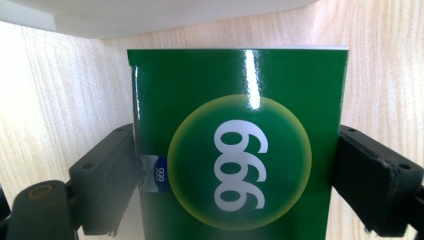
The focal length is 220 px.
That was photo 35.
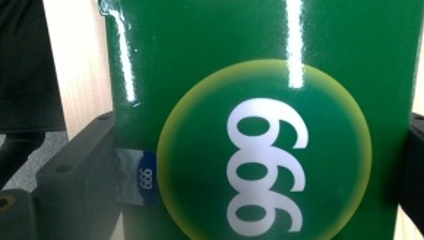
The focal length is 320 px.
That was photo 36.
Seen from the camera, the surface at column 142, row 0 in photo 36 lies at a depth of 2.8 inches.
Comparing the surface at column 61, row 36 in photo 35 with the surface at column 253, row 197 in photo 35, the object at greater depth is the surface at column 61, row 36 in photo 35.
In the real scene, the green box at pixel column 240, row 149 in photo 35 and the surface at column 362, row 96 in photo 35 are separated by 5.0 inches, point to point.
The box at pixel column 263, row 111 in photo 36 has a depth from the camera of 2.9 inches.
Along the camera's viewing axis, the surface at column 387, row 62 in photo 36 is 2.8 inches out.
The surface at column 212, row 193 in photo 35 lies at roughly 3.2 inches from the camera.
